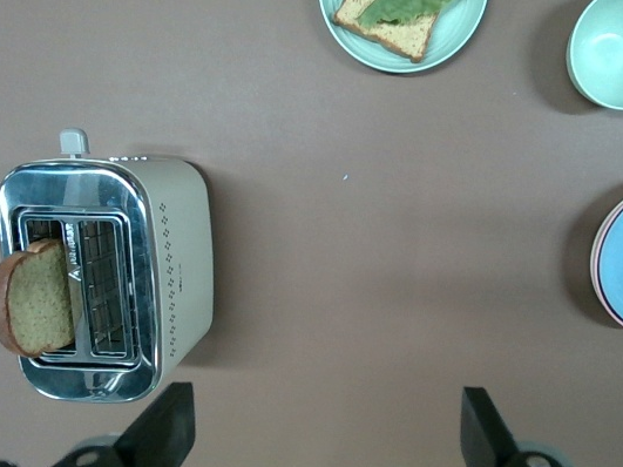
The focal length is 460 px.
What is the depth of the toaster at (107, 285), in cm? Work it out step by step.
Real size ≈ 24.7 cm
Opposite edges: (101, 159), (113, 402)
Size in pixels = √((113 − 101)² + (402 − 159)²) = 243 px
Distance from the camera = focal length × real size / size in pixels = 460 × 24.7 / 243 = 46.8 cm
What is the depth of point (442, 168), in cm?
58.5
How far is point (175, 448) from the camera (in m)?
0.135
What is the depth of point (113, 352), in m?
0.463
